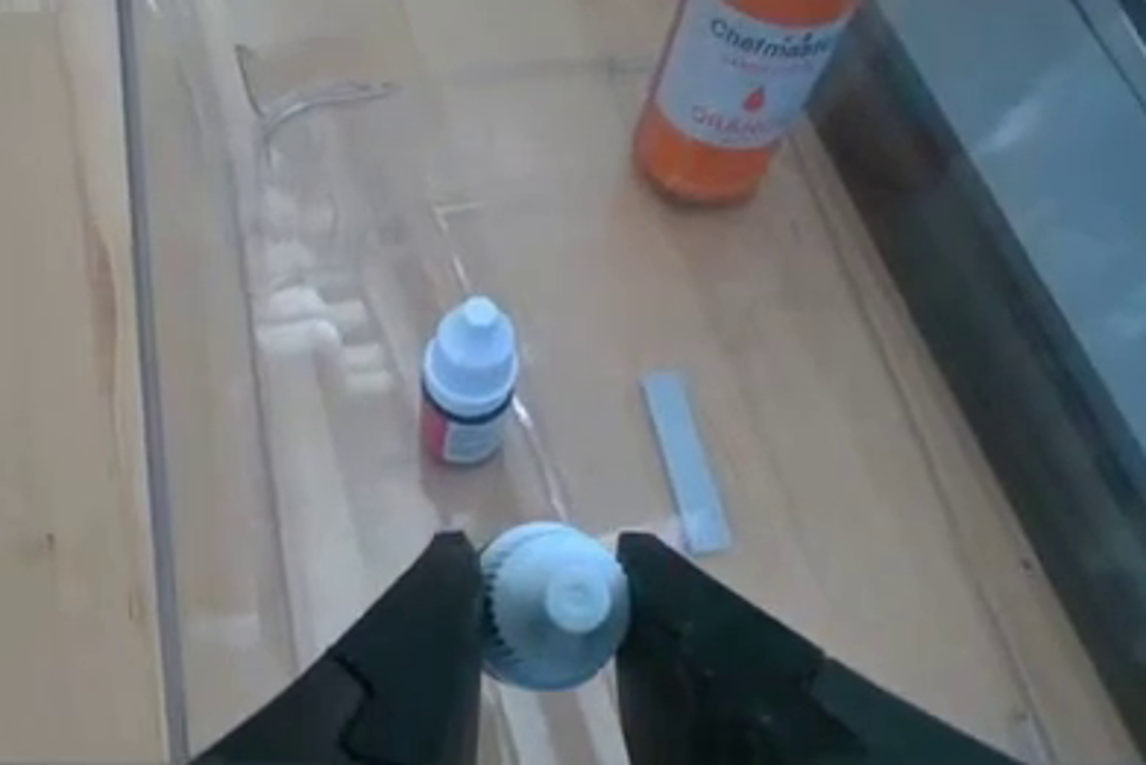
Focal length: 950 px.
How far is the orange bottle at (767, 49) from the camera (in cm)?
19.6
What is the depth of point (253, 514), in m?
0.20
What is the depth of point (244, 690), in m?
0.18
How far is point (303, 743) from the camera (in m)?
0.06
